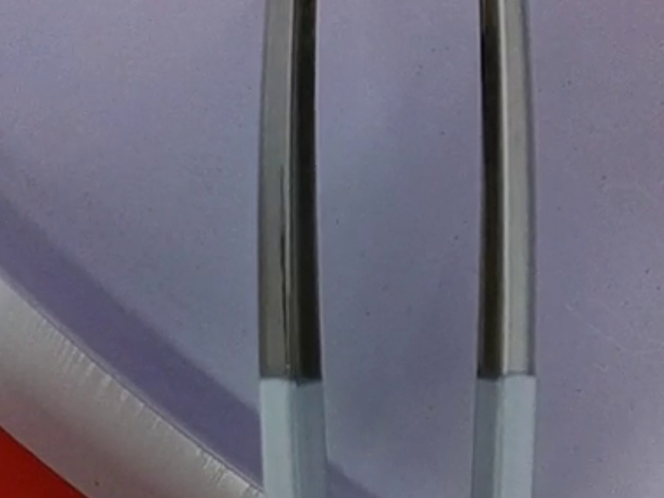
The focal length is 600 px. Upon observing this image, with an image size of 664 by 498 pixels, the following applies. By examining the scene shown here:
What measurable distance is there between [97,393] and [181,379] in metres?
0.029

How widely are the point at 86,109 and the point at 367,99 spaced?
0.068 metres

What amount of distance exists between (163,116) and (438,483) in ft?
0.356

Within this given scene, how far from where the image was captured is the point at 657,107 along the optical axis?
4.59 inches

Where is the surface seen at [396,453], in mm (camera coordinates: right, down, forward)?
(15, 48, 137)

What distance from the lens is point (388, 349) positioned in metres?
0.134

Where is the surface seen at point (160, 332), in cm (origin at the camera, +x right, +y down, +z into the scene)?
(-4.2, 2.0, 14.2)

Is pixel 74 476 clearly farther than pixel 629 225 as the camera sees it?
Yes

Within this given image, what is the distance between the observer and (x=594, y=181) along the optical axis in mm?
121

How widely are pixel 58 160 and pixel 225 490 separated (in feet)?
0.310

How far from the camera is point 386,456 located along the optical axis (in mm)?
137

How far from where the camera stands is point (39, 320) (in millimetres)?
150

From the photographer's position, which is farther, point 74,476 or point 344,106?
point 74,476

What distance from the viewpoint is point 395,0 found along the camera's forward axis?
0.123m

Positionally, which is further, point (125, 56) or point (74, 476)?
point (74, 476)

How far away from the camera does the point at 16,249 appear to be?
14.5 centimetres

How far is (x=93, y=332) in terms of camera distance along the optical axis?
0.140m

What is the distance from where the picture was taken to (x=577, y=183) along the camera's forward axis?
122 millimetres

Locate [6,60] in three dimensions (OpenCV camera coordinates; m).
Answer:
(-0.087, -0.051, 0.140)

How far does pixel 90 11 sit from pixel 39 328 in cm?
8.3

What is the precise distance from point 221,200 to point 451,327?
59 mm
